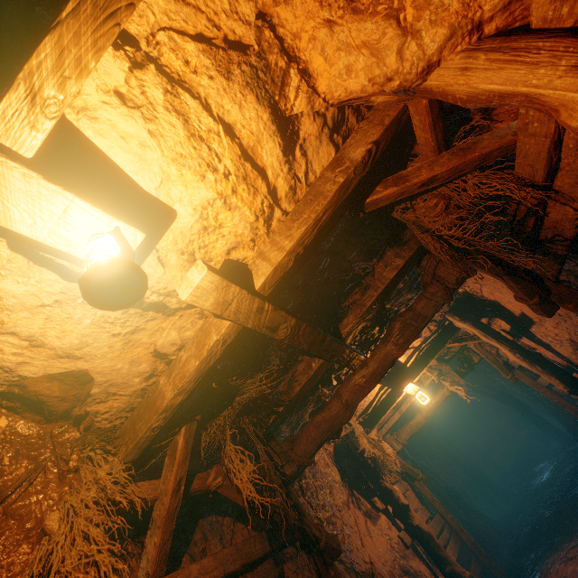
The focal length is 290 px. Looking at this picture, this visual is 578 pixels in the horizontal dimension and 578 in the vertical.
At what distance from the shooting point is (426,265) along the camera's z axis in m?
3.95

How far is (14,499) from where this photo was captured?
208 centimetres

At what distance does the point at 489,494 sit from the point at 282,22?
19245 millimetres

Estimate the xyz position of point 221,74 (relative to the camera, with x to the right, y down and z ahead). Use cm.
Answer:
(-44, -139, 188)

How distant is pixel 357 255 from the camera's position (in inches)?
150

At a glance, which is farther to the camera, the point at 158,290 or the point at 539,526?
the point at 539,526

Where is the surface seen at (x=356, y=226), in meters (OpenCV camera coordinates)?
(0.79, -0.74, 3.39)

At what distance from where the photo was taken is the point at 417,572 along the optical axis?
533 centimetres

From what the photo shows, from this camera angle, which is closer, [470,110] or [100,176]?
[100,176]

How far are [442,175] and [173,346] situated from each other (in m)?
2.87

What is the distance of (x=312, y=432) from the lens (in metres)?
4.20

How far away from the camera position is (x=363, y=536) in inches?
215

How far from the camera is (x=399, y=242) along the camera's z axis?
4.24 metres

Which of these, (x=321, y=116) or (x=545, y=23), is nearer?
(x=545, y=23)

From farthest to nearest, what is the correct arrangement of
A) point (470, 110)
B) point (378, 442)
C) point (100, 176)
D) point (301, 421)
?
1. point (378, 442)
2. point (301, 421)
3. point (470, 110)
4. point (100, 176)

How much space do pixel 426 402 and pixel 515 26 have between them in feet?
23.5

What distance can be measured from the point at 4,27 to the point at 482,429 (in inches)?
961

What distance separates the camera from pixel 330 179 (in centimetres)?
240

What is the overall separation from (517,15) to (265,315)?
2374mm

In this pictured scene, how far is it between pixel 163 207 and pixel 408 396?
9.89 meters

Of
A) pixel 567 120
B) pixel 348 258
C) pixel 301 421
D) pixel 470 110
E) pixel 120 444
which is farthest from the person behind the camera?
pixel 301 421

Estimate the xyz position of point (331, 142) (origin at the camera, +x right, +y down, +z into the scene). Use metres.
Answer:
(0.37, -1.27, 2.51)

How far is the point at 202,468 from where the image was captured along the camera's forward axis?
13.8ft
